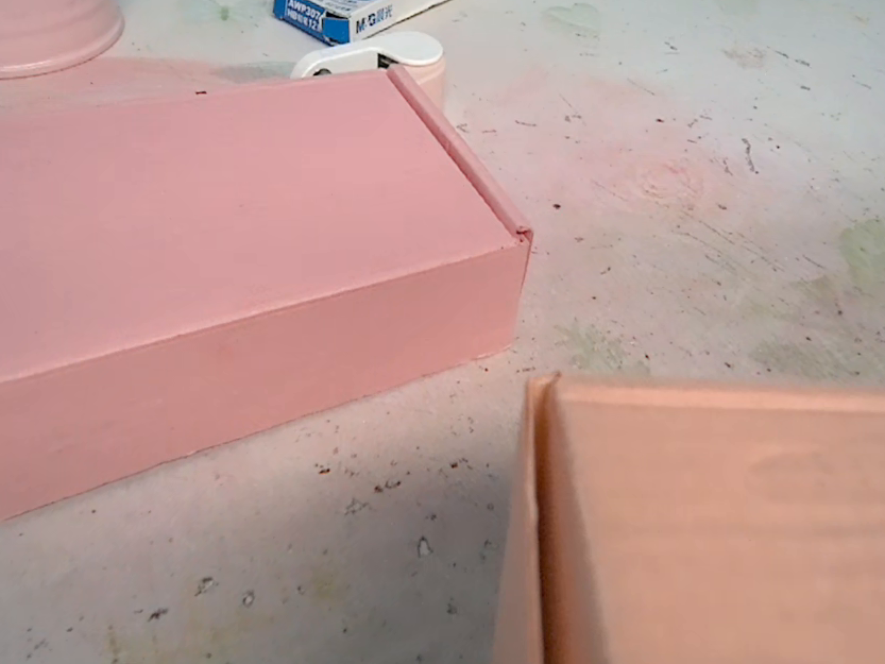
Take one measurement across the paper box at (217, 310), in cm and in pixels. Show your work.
True size ≈ 10.8 cm
Edges: (190, 97), (233, 437)
Apparent size = √((233 − 190)² + (437 − 97)²) = 343 px
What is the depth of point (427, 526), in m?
0.192
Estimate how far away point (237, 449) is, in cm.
20.0
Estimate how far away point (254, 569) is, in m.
0.178
